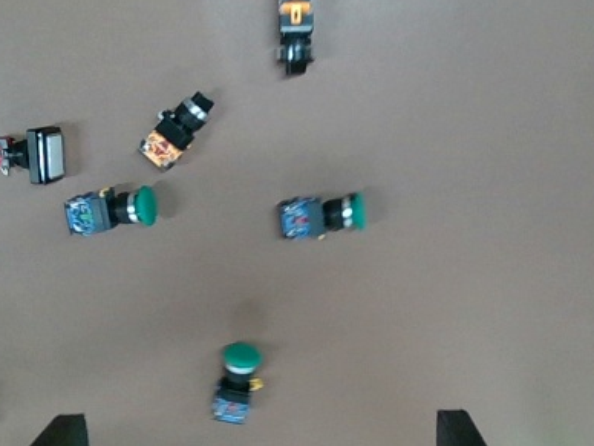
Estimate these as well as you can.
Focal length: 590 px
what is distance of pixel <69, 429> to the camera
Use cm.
The camera is 14.2 cm from pixel <69, 429>.
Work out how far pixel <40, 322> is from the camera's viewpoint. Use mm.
Maybe 607 mm.
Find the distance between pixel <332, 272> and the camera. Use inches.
Approximately 23.7 in.
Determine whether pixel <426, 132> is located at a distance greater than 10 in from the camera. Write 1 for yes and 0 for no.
1
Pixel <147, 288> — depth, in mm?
Its depth is about 601 mm.
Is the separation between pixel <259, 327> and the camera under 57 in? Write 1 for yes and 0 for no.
1
